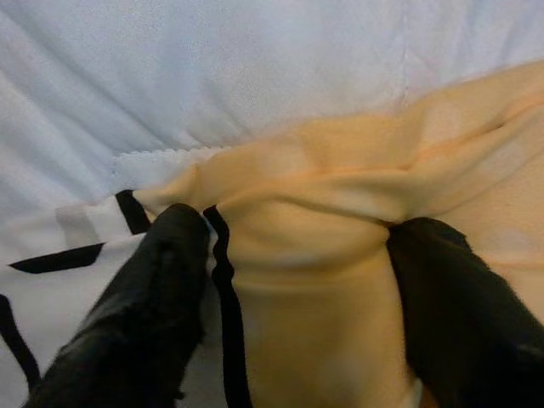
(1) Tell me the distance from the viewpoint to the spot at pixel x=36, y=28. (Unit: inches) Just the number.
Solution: 3.5
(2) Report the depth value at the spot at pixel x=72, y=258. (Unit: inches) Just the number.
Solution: 4.0
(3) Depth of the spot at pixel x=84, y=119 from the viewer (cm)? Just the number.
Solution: 10.3
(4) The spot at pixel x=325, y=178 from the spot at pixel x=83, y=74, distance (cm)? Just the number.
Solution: 7.1
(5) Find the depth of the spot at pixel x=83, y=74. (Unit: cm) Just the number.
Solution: 9.4
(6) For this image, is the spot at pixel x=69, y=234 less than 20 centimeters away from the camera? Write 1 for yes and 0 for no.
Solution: 1
